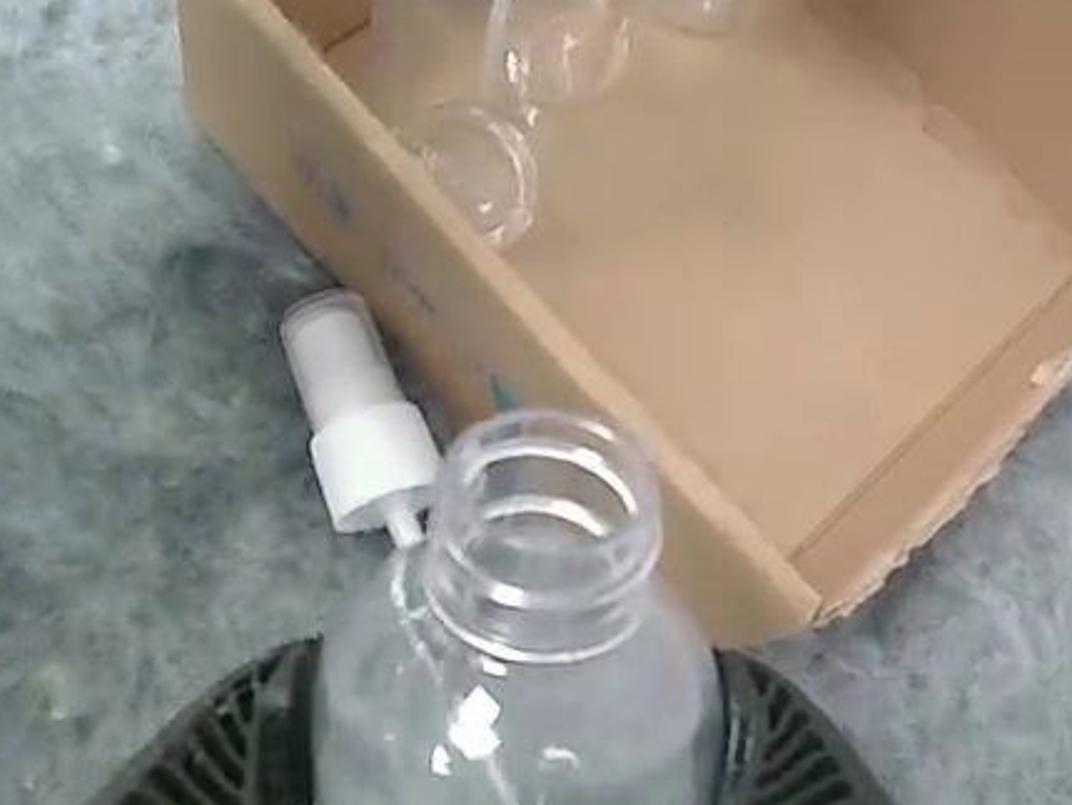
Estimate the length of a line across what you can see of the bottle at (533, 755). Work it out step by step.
Real size: about 4.4 cm
Endpoints: (315, 755), (721, 755)
Apparent size = 721 - 315 = 406 px
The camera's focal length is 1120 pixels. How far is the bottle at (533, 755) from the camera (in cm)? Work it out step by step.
Distance from the camera = focal length * real size / apparent size = 1120 * 4.4 / 406 = 12.1 cm
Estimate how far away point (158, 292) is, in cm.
23.0
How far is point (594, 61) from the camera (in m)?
0.27
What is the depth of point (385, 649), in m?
0.12
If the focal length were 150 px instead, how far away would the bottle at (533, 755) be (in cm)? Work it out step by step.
Distance from the camera = focal length * real size / apparent size = 150 * 4.4 / 406 = 1.6 cm
